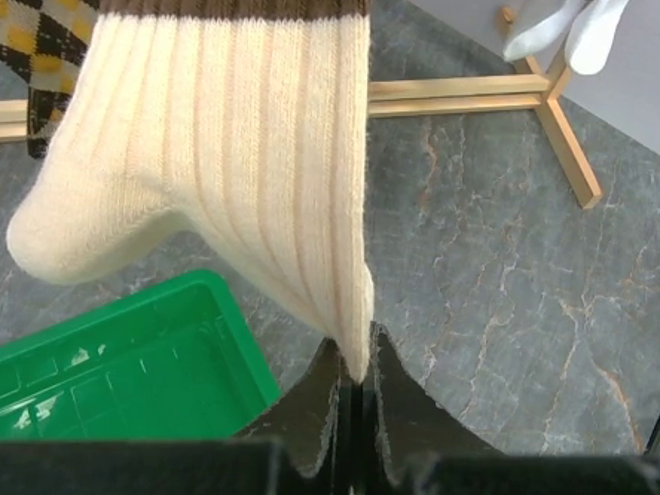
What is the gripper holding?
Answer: It is holding a cream ribbed sock with a dark brown band.
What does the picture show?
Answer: A gripper holds a cream ribbed sock above a grey marbled surface, with a green plastic tray and a wooden rack nearby.
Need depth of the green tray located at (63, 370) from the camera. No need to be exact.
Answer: Roughly 0.41 m.
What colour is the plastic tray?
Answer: The plastic tray is green.
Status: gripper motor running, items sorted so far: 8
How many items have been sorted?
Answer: 8 items have been sorted so far.
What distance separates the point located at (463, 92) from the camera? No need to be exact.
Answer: Looks like 0.58 m.
